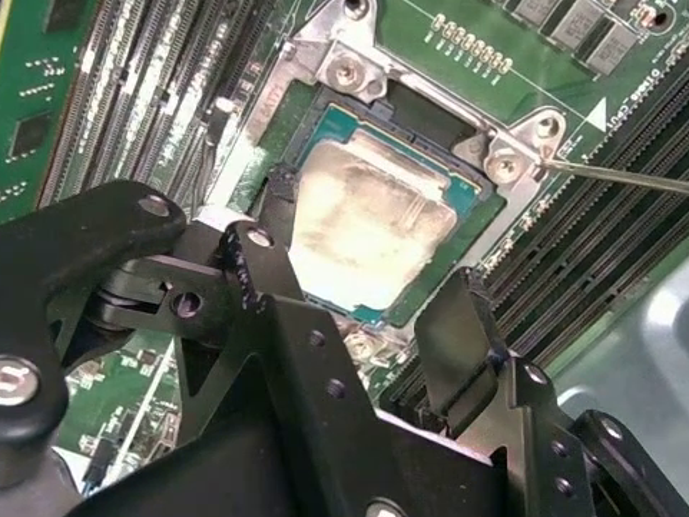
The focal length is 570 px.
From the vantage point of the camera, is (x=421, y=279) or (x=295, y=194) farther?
(x=421, y=279)

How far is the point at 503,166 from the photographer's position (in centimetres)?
14.5

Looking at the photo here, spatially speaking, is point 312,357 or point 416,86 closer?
point 312,357

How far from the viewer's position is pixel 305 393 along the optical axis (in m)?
0.074

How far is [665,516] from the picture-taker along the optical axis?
3.64 inches

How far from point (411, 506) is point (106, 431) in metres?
0.176

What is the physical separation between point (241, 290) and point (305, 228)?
5.3 centimetres

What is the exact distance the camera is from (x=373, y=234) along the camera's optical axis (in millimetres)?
151

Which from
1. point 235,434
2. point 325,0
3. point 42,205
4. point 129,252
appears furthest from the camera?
point 42,205

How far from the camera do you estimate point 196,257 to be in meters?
0.111

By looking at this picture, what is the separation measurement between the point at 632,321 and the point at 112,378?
0.171 metres

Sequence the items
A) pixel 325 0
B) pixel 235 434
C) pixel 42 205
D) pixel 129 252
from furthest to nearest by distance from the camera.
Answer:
pixel 42 205
pixel 325 0
pixel 129 252
pixel 235 434

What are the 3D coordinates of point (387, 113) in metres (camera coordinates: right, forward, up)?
(0.010, 0.139, 0.035)

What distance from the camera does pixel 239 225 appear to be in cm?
11.4

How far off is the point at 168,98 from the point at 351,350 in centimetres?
8.9

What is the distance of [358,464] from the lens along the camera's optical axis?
0.220 feet

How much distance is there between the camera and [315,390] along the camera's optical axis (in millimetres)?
75

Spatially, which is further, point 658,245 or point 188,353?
point 658,245

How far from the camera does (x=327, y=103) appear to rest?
0.138 m

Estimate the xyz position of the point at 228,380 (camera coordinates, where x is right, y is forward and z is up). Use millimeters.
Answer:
(-20, 96, -21)

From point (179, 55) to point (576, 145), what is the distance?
100 millimetres

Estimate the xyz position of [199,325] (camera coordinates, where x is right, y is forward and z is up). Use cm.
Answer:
(-2.8, 10.8, -1.3)

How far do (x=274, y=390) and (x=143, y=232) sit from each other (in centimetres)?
3.9
